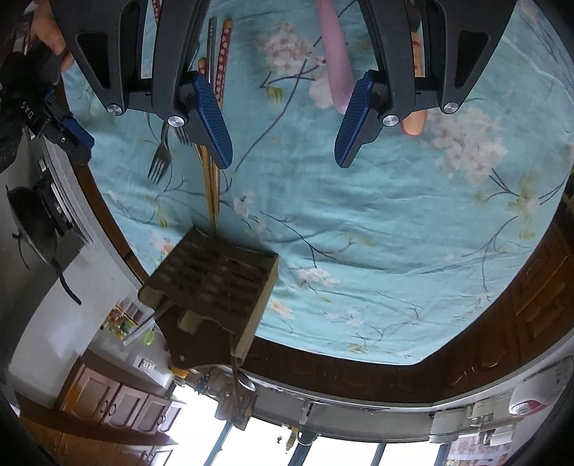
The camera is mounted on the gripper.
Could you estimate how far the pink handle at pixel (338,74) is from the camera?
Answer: 13 cm
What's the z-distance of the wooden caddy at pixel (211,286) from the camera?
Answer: 25 cm
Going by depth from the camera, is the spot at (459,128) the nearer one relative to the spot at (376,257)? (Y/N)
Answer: Y
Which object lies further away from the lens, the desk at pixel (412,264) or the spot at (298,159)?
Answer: The desk at pixel (412,264)
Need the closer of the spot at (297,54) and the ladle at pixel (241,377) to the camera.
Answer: The spot at (297,54)
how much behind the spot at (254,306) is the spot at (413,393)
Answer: 67 cm
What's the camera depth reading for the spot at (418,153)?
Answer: 15 cm
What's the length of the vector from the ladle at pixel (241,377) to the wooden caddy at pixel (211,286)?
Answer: 12 cm
